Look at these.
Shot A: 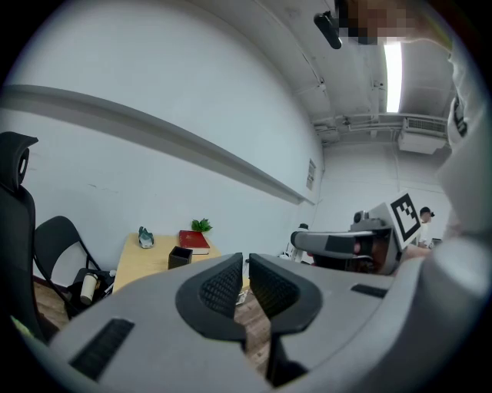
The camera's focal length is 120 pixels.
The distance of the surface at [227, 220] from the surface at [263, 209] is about 53.8 cm.
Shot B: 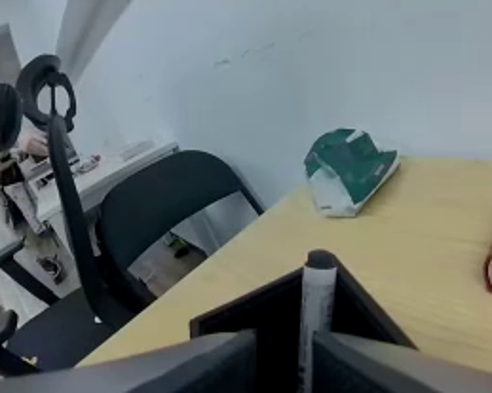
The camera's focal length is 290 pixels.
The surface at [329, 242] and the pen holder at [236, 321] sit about 23.3 cm from each other.
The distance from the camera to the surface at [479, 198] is 29.8 cm.
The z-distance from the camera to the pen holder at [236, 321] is 15.0 cm.
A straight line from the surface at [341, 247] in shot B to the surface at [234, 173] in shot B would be 62.8 cm long.
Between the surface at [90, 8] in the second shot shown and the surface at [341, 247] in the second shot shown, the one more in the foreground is the surface at [341, 247] in the second shot shown.
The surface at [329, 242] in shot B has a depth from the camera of 35.3 cm.
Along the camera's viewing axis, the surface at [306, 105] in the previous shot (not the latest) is 175.4 cm out.
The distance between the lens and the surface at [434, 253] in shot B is 26.5 cm.
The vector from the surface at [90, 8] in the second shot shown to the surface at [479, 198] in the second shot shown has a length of 161.4 cm.
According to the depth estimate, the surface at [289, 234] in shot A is 209.3 cm from the camera.
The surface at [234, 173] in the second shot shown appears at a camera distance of 92.9 cm.
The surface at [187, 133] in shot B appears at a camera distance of 109.6 cm.
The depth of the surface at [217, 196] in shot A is 103.7 cm.
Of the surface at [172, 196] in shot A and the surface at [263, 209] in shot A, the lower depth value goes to the surface at [172, 196] in shot A.
